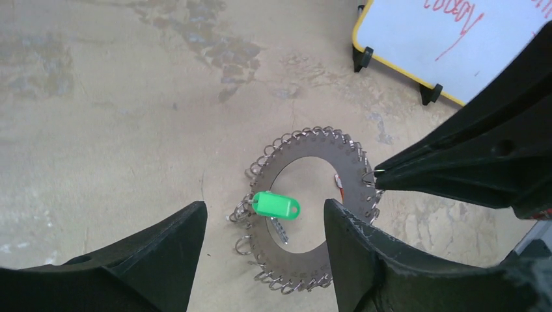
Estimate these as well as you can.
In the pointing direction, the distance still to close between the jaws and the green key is 6.2cm.
